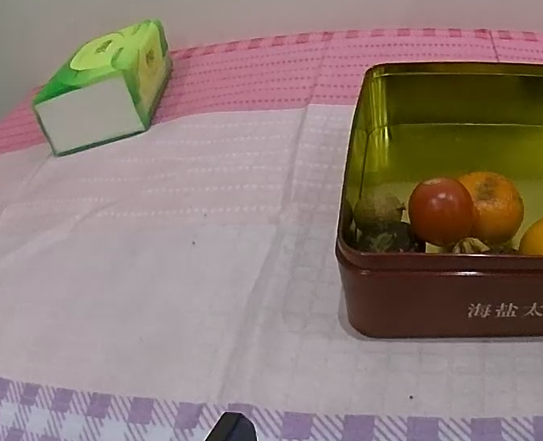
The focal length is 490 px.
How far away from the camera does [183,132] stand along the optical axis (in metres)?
0.386

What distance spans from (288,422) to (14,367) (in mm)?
169

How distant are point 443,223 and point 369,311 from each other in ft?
0.159

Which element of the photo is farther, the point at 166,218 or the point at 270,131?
the point at 270,131

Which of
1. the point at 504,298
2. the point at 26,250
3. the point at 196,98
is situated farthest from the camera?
the point at 196,98

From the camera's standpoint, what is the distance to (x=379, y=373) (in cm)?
19.5

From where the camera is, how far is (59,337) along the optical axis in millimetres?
257

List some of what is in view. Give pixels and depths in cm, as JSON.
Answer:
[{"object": "green-and-white carton", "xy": [105, 86], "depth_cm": 38.0}]

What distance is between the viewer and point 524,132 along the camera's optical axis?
299mm

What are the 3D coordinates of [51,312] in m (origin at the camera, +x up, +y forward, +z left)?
(-0.049, 0.274, 0.135)

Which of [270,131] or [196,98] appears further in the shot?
[196,98]

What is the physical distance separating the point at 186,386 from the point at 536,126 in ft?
0.900

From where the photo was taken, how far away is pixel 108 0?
1.689 ft

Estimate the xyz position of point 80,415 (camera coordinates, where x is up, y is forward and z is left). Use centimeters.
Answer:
(-8.9, 21.6, 9.8)

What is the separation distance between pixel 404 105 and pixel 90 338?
0.239 metres

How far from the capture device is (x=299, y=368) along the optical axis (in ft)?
0.678

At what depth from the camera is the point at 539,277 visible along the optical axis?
164 mm

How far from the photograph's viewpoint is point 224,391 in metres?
0.207
